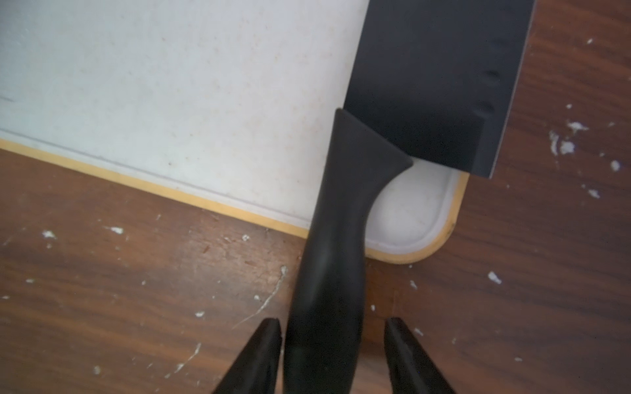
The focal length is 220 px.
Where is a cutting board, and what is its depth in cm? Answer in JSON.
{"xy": [182, 100], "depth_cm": 10.3}
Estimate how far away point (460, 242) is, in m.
0.107
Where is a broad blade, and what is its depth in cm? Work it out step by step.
Pixel: (441, 51)
Opposite edges: (358, 50), (513, 89)
Apparent span = sqrt((513 - 358)^2 + (89 - 50)^2) = 160 px
Physical span ≈ 6.7 cm
Distance = focal length * physical span / apparent span = 220 * 6.7 / 160 = 9.2 cm
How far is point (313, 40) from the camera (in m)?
0.101
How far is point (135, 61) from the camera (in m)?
0.103
